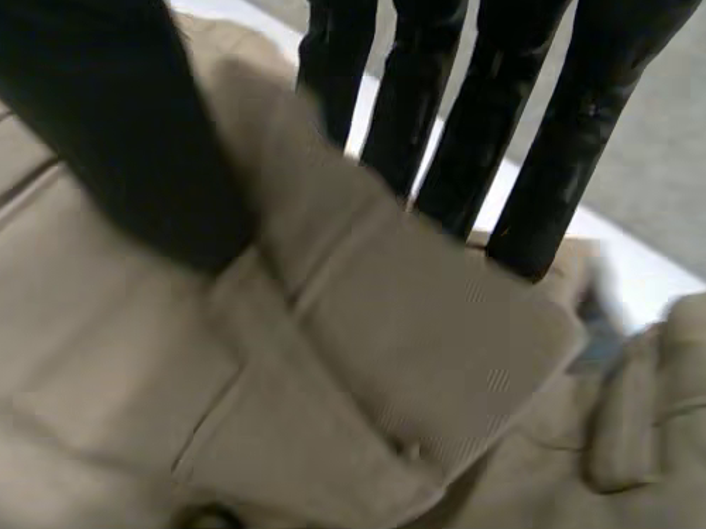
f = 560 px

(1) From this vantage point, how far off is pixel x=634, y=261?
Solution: approx. 49.1 centimeters
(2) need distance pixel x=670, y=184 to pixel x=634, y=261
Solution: approx. 7.9 centimeters
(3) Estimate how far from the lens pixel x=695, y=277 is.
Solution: approx. 51.0 centimeters
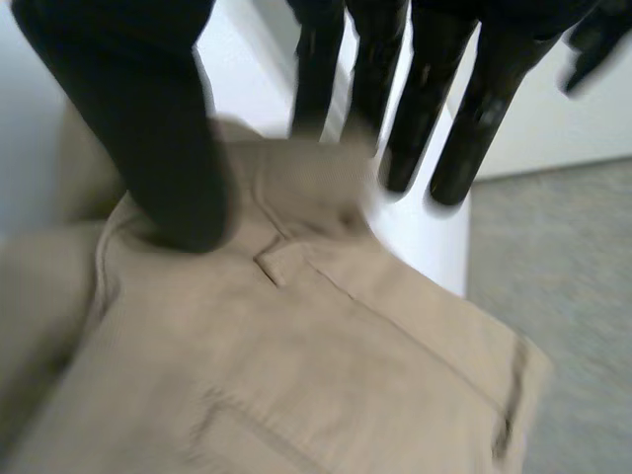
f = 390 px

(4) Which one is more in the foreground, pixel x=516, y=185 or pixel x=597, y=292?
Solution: pixel x=597, y=292
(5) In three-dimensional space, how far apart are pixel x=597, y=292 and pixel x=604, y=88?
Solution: approx. 33.7 centimeters
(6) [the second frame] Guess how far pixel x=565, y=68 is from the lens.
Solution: approx. 63.3 centimeters
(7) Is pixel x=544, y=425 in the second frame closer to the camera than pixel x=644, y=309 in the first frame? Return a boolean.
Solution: false
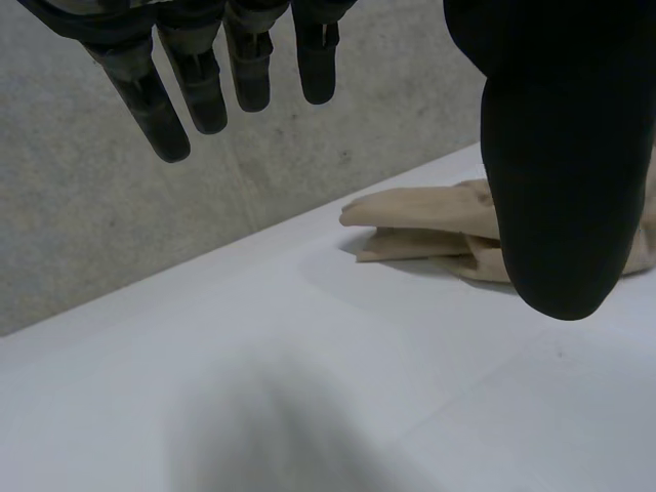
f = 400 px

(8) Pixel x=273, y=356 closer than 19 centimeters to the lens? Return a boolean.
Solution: false
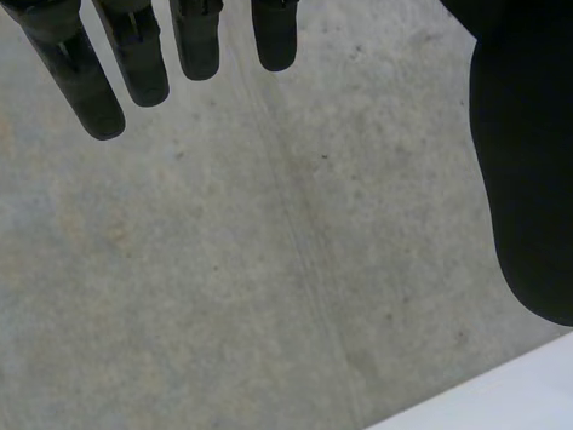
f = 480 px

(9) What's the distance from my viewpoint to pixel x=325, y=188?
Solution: approx. 74.0 centimeters
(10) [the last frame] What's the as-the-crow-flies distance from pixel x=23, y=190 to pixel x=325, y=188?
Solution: approx. 42.4 centimeters
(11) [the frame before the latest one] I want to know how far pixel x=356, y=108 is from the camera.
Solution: approx. 76.8 centimeters
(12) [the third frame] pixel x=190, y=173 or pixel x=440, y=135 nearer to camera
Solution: pixel x=190, y=173
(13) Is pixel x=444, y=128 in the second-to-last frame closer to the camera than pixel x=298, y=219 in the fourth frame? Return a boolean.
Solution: false
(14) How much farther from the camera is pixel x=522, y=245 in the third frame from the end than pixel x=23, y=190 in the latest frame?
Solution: 10.2 centimeters
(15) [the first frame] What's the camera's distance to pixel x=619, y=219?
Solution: approx. 52.9 centimeters
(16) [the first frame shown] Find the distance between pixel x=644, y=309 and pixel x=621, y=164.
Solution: approx. 14.9 centimeters
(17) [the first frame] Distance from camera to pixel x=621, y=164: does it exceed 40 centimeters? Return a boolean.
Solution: true
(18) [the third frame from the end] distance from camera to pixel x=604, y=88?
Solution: approx. 63.7 centimeters
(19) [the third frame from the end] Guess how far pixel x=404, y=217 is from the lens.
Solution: approx. 58.9 centimeters
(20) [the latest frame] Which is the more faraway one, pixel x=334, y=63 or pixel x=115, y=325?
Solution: pixel x=334, y=63
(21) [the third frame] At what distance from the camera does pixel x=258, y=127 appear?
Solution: approx. 69.0 centimeters
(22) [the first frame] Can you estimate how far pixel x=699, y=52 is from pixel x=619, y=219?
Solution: approx. 15.2 centimeters
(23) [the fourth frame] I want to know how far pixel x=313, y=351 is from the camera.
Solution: approx. 71.9 centimeters
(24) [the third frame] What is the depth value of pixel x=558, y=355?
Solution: approx. 31.7 centimeters
